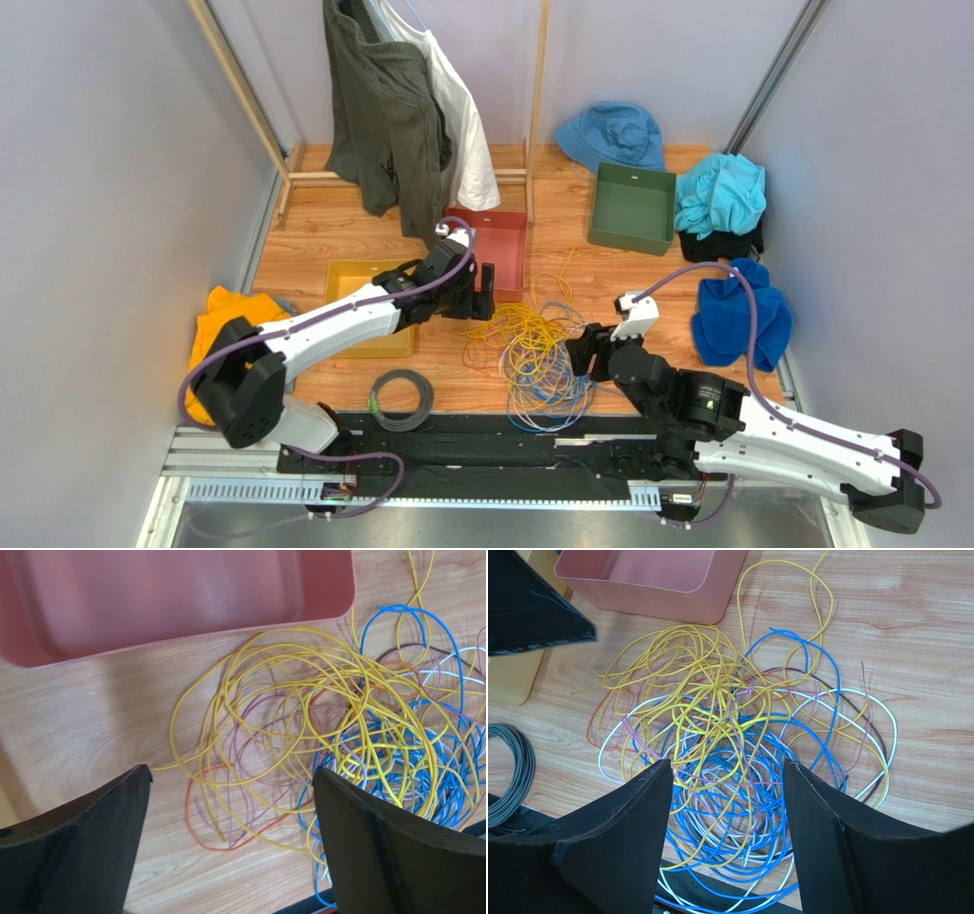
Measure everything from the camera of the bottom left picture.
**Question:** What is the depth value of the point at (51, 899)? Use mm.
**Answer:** 67 millimeters.

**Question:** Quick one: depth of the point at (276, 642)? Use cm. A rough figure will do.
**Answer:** About 24 centimeters from the camera.

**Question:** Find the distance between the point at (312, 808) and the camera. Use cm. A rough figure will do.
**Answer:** Looks like 27 centimeters.

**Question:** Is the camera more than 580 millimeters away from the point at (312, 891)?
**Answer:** No

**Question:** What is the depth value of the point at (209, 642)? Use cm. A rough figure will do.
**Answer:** 22 centimeters or so.

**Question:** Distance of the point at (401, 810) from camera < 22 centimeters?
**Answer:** Yes

